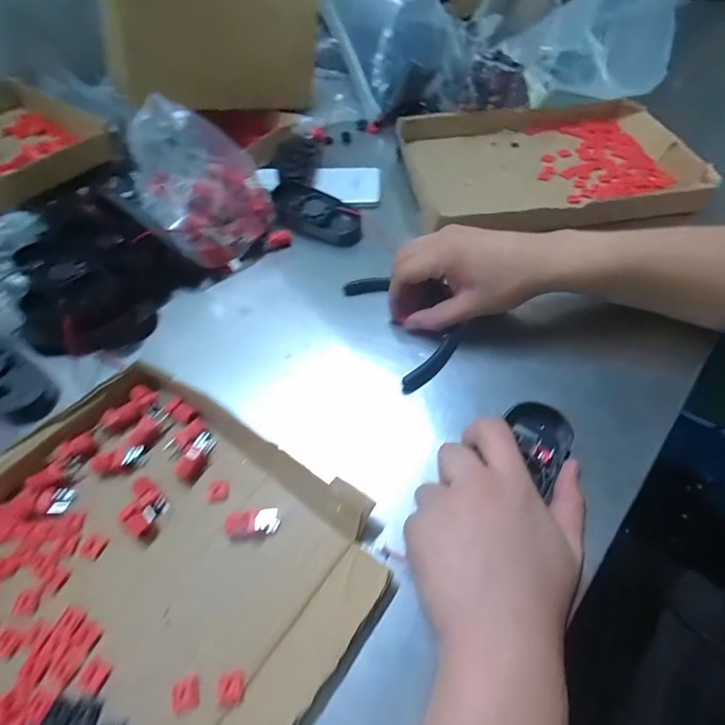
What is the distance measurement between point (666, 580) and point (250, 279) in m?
0.612

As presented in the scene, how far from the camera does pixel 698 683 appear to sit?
0.441 meters

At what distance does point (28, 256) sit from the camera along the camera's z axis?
0.395 meters

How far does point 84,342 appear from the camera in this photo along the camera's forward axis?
0.381 meters

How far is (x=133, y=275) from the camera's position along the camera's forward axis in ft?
1.291

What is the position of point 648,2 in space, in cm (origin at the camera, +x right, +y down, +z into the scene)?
(41.4, -52.1, 60.4)

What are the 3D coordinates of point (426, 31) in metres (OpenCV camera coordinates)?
(0.092, -0.479, 0.605)

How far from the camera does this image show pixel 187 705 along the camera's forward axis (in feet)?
0.740

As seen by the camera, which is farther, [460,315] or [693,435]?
[693,435]

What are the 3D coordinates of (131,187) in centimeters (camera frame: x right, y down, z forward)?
(-25.1, -19.1, 45.4)

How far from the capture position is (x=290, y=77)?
2.302 feet

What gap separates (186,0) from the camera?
568mm

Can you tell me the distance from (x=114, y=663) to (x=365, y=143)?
62.3 cm

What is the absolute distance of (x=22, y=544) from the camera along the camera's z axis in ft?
0.923

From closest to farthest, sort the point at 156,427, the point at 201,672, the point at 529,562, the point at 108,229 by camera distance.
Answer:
the point at 529,562, the point at 201,672, the point at 156,427, the point at 108,229

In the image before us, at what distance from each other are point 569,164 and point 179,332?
20.39 inches

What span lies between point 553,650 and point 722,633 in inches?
17.57

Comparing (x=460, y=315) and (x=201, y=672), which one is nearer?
(x=201, y=672)

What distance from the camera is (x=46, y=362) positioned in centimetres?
38.4

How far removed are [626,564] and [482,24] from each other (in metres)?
0.762

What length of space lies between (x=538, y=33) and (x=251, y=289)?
2.006 ft

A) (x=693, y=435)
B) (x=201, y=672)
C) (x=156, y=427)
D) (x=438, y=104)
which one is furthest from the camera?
(x=693, y=435)
